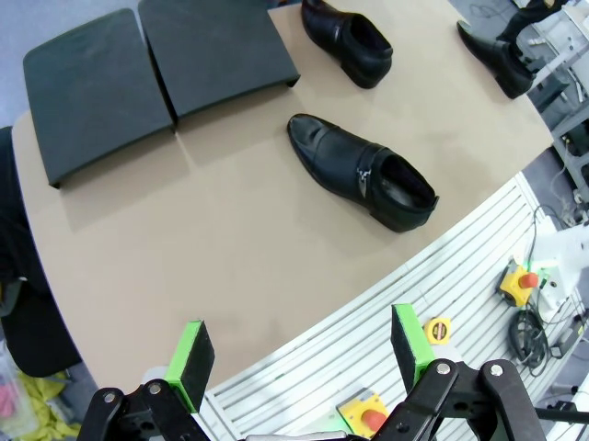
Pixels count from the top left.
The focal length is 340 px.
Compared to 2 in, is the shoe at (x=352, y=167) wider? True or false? True.
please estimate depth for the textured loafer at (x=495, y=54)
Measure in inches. About 27.0 in.
